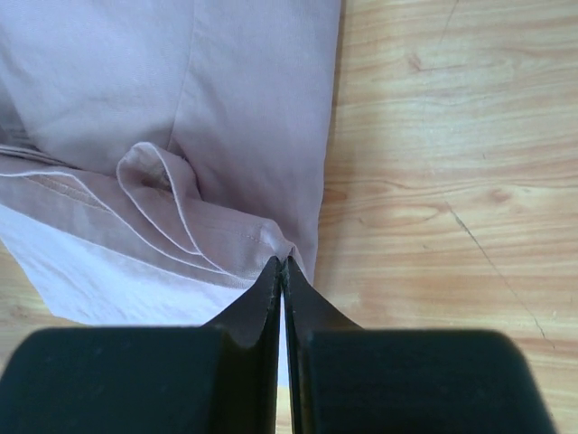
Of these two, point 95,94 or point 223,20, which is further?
point 95,94

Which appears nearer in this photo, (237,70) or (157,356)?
(157,356)

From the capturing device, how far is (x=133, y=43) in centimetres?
18.4

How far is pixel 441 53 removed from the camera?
0.155m

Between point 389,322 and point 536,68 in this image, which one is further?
point 389,322

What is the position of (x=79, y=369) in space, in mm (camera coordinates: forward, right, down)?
(31, -18, 14)

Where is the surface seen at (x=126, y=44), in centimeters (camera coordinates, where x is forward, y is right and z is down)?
(18.5, -8.5, -9.1)

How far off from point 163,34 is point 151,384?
190 millimetres

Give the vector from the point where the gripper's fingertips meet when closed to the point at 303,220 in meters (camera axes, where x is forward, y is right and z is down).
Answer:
(0.060, 0.012, -0.017)

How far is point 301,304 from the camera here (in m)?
0.092

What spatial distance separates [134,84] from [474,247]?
0.216 meters

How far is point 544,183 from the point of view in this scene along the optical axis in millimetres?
175

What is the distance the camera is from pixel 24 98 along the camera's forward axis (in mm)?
214

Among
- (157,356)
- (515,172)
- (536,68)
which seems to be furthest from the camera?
(515,172)

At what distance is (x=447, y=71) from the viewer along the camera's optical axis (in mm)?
159

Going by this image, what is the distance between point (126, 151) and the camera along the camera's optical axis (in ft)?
0.712

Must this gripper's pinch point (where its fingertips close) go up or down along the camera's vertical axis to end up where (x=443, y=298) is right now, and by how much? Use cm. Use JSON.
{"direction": "down", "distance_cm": 3.4}

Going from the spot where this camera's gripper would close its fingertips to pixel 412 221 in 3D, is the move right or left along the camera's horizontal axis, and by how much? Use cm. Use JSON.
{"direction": "right", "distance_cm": 7.5}

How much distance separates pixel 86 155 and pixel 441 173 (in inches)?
8.53

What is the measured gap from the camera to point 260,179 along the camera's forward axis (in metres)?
0.205

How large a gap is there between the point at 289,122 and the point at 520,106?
0.110 meters

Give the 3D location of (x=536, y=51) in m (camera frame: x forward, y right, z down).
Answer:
(0.147, 0.107, -0.070)

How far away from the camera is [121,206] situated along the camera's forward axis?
0.216 meters

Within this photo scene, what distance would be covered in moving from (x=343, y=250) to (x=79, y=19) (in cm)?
19.8

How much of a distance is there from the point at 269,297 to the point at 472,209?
14.4 cm

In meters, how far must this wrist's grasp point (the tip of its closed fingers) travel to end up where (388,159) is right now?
0.084

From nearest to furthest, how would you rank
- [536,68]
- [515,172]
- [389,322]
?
[536,68], [515,172], [389,322]
